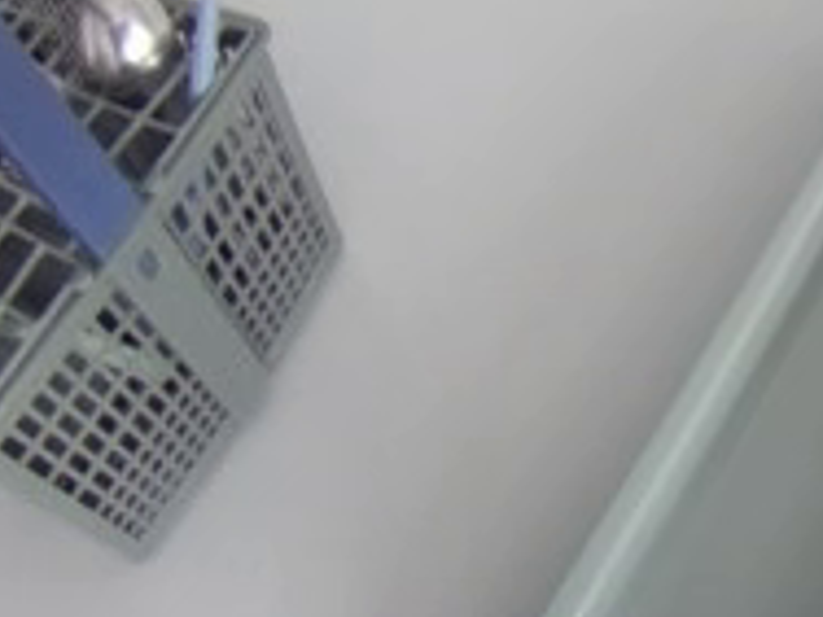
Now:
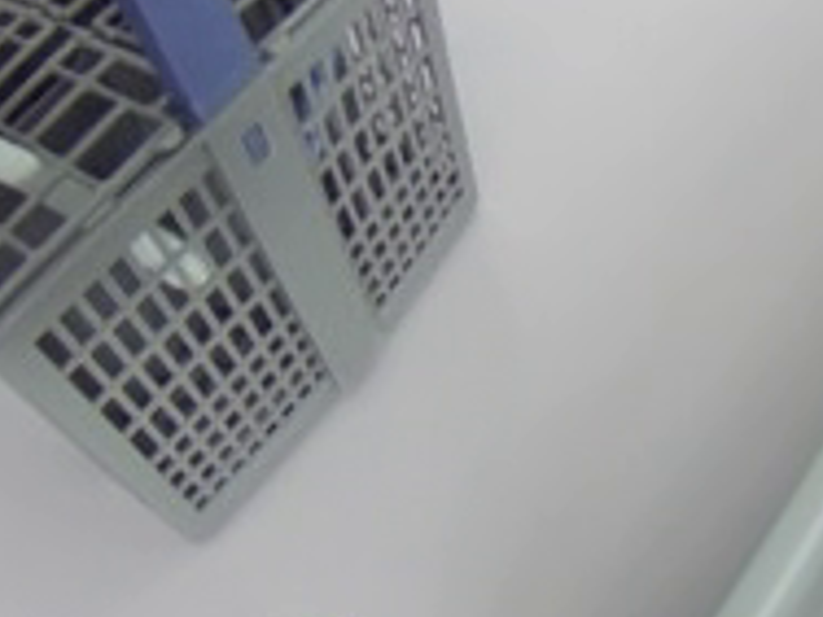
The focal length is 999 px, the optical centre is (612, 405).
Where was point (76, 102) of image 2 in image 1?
[1, 243]
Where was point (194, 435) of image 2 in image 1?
[128, 484]
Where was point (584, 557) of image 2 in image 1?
[444, 562]
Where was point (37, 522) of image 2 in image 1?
out of view
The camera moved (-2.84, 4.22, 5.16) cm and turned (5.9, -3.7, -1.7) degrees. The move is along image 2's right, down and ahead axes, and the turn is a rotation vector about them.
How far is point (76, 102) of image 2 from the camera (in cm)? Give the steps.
In image 1: (1, 243)
Lens distortion: too large to triangulate
Estimated depth: about 19.0 cm
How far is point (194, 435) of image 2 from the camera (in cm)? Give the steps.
In image 1: (128, 484)
Lens distortion: too large to triangulate
Estimated depth: about 23.7 cm
